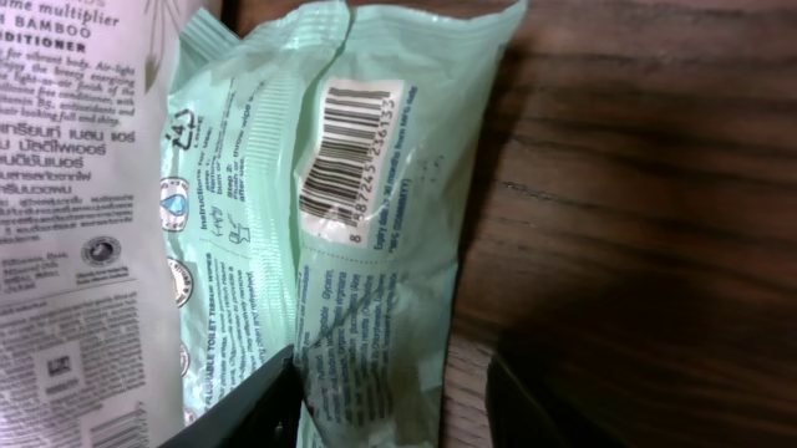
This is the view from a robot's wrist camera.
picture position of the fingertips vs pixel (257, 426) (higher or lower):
Higher.
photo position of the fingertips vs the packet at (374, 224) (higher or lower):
Lower.
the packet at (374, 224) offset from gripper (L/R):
0.4 cm left.
